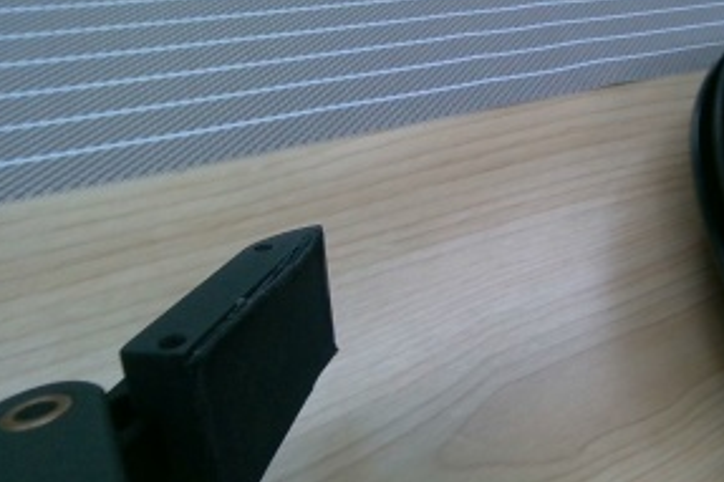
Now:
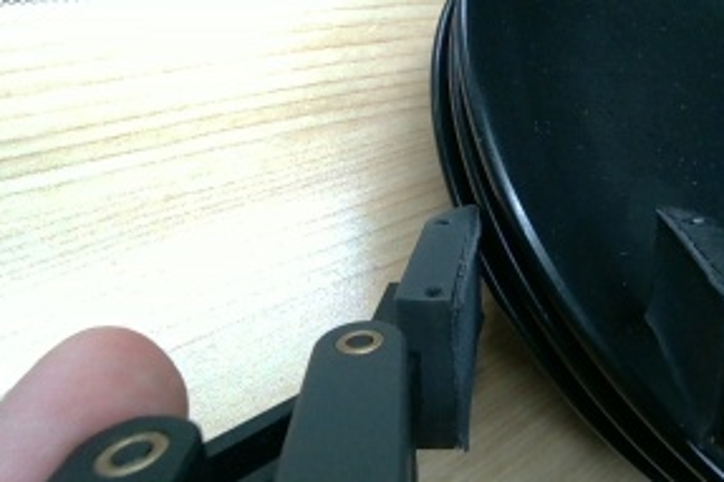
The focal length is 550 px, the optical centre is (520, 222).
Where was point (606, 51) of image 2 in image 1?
out of view
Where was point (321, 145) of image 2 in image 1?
[594, 225]
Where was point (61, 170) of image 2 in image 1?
[430, 248]
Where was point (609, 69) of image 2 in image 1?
out of view
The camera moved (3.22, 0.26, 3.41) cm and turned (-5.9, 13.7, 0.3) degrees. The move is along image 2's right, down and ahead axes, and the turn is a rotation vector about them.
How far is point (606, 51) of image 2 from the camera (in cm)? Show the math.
Match in image 1: out of view, so can't triangulate
Estimated depth ~ 17.2 cm
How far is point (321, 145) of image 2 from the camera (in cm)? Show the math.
Match in image 1: (594, 225)
Lens distortion: small
With the camera's turn undone = (594, 225) rotated by (5.9, -13.7, -0.3) degrees = (462, 168)
Disparity in x = 462 - 321 = 141 px
Pixels from centre = 462 - 520 = -58 px
Depth = (focal length * move right - pixels from centre * move ahead) / disparity = (550 * 3.22 - (-58) * 3.41) / 141 = (1771 - (-197.78)) / 141 = 1968.78 / 141 = 14.0 cm
